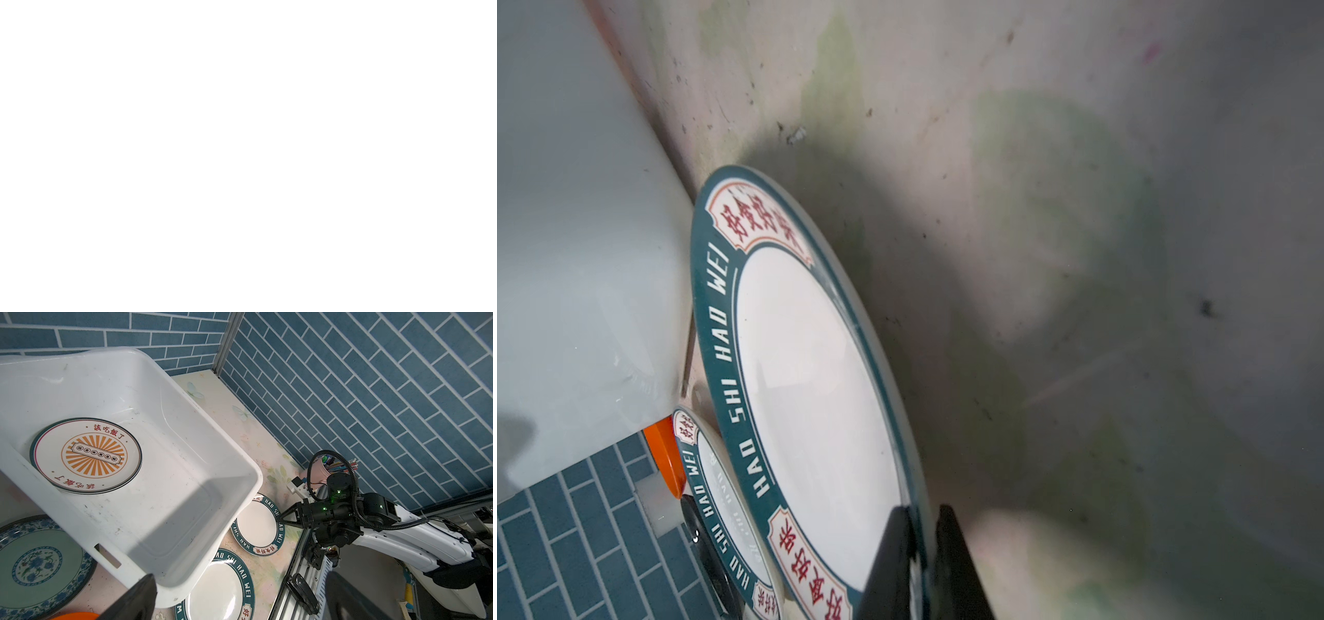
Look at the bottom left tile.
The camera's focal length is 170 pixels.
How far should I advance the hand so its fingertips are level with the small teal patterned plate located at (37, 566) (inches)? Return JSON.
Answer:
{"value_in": 5.2}
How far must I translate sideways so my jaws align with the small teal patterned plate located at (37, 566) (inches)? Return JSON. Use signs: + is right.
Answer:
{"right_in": -12.7}
